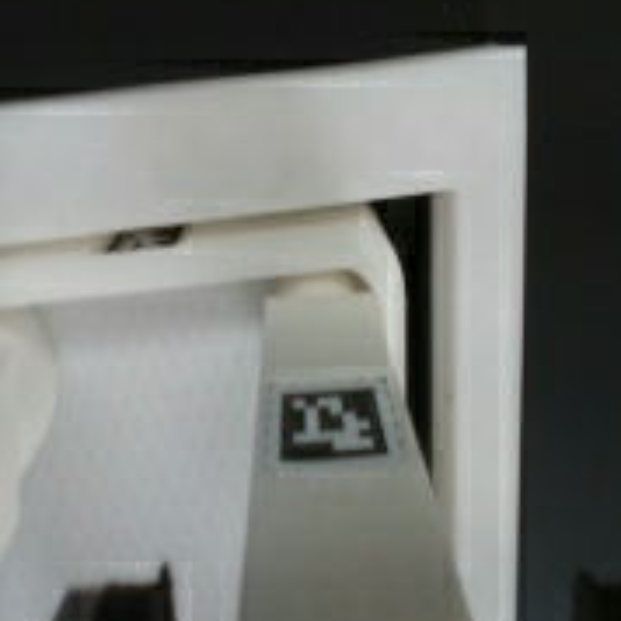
The estimated depth of point (186,539) from the camera is 20 cm.
The estimated depth of point (15,375) from the camera is 16 cm.
The estimated depth of point (158,232) from the camera is 16 cm.
